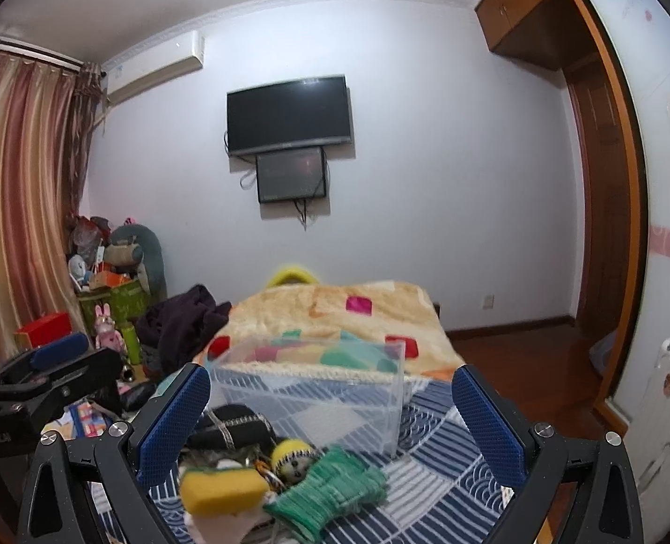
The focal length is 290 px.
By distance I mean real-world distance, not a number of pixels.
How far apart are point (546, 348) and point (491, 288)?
581 mm

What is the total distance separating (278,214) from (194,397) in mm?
1647

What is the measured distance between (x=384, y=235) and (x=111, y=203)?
1.991 m

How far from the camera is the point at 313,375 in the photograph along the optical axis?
0.462m

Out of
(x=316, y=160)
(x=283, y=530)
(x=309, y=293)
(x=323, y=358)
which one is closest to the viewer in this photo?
(x=283, y=530)

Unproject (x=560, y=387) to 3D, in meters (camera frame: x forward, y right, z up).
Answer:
(1.106, 1.217, -0.591)

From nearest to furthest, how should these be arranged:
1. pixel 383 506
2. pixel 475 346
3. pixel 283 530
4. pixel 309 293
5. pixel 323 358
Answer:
pixel 283 530, pixel 383 506, pixel 323 358, pixel 309 293, pixel 475 346

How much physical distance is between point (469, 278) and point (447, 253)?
0.746 feet

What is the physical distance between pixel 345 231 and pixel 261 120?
83.4cm

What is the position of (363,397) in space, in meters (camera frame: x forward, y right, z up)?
(0.392, 0.042, -0.182)

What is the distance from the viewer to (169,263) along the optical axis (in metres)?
1.743

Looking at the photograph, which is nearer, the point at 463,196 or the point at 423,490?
the point at 423,490

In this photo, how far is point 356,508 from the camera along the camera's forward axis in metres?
0.191

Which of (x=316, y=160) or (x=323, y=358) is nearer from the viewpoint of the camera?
(x=323, y=358)

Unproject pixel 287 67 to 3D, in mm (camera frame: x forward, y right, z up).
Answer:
(1478, -287, 1299)

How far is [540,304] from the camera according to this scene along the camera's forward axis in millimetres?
1744

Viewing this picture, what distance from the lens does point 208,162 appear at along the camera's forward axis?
5.289 ft

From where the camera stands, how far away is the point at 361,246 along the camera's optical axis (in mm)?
1698

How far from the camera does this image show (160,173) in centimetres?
162.7

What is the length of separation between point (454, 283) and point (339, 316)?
1162mm

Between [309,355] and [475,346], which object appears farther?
[475,346]

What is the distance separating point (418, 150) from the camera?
5.149ft

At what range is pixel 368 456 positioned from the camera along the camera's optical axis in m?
0.275
